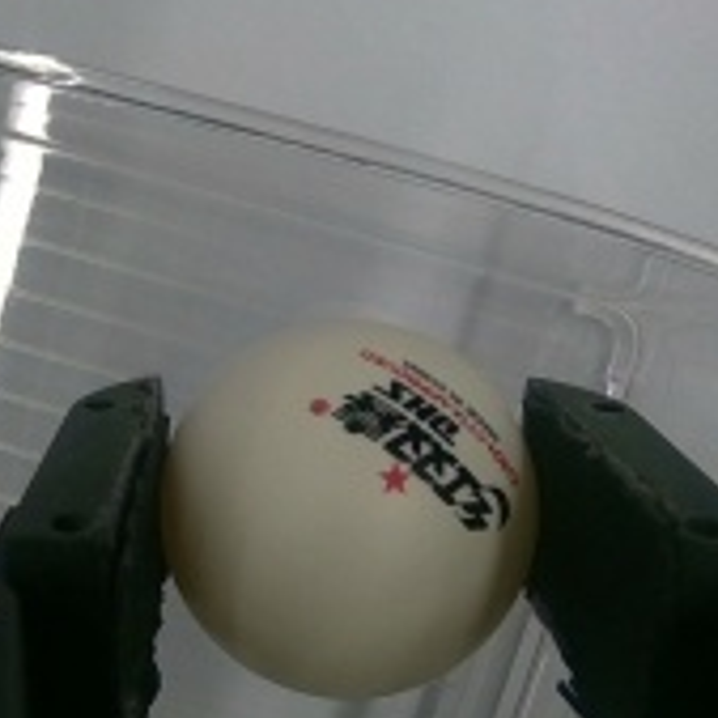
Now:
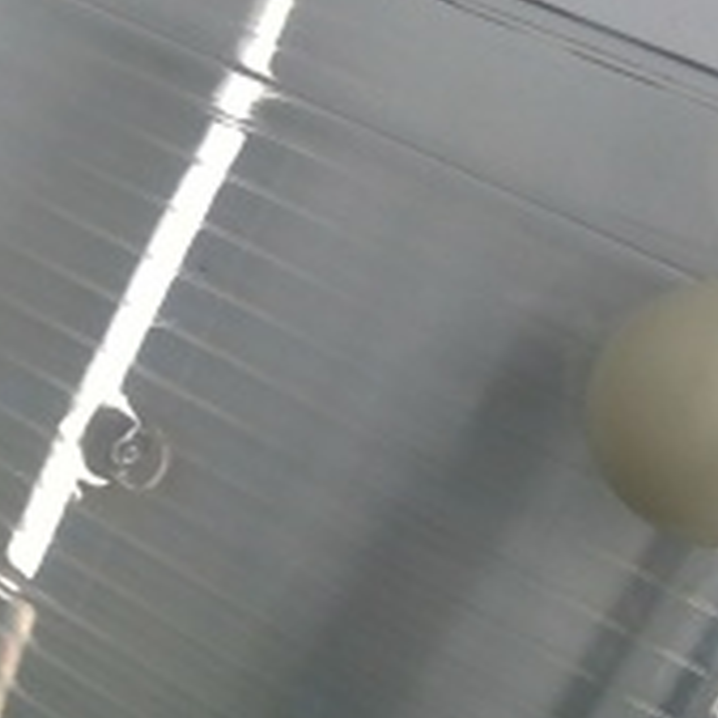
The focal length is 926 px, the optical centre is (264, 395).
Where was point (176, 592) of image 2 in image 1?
hidden
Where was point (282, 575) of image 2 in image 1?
hidden
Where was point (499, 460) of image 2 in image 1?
hidden
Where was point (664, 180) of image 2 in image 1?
[359, 156]
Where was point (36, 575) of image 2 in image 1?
out of view
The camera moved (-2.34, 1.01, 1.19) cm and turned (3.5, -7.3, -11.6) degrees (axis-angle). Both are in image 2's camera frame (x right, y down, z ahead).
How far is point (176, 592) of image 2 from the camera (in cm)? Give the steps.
Same point in image 1: hidden, so can't triangulate
Depth ~ 19.3 cm
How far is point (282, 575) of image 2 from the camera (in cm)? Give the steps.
Same point in image 1: hidden, so can't triangulate
Depth ~ 18.7 cm
